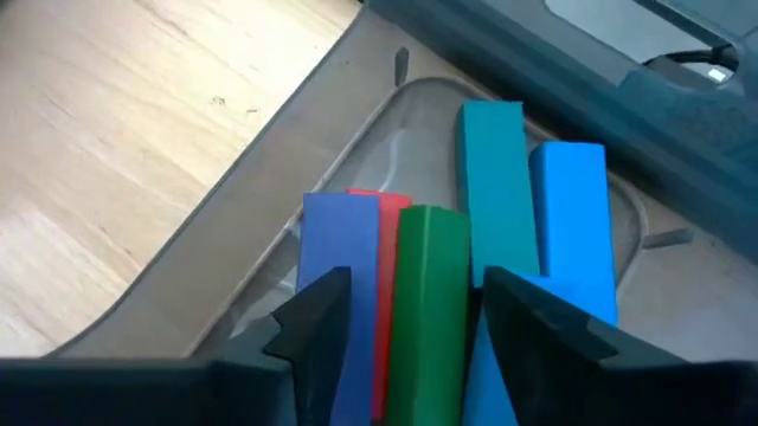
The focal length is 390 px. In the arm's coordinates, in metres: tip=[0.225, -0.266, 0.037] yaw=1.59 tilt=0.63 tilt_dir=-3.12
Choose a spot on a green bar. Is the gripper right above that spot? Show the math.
Green bar: at (431, 310)
Going straight down, the gripper lands at: (416, 280)
Offset right in the image ≈ 0.004 m
Offset up in the image ≈ -0.008 m
Image right, in the arm's axes = (cos(yaw), sin(yaw)) = (cos(1.59), sin(1.59)) = (-0.019, 1.000)
Image up, in the arm's axes = (-sin(yaw), cos(yaw)) = (-1.000, -0.019)
Move = offset right * image right + offset up * image up = 0.004 * (-0.019, 1.000) + (-0.008) * (-1.000, -0.019) = (0.008, 0.004) m
Target = tip + move = (0.225, -0.266) + (0.008, 0.004) = (0.233, -0.262) m
Length of the move = sqrt(0.008^2 + 0.004^2) = 0.009 m
Lined up (within 0.02 m)? 0.009 < 0.02, so yes
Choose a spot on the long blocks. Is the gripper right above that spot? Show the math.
Long blocks: at (498, 188)
Going straight down, the gripper lands at: (416, 280)
Offset right in the image ≈ 0.032 m
Offset up in the image ≈ 0.034 m
Image right, in the arm's axes = (cos(yaw), sin(yaw)) = (cos(1.59), sin(1.59)) = (-0.019, 1.000)
Image up, in the arm's axes = (-sin(yaw), cos(yaw)) = (-1.000, -0.019)
Move = offset right * image right + offset up * image up = 0.032 * (-0.019, 1.000) + 0.034 * (-1.000, -0.019) = (-0.035, 0.031) m
Target = tip + move = (0.225, -0.266) + (-0.035, 0.031) = (0.190, -0.235) m
Length of the move = sqrt((-0.035)^2 + 0.031^2) = 0.047 m
Lined up (within 0.02 m)? 0.047 >= 0.02, so no
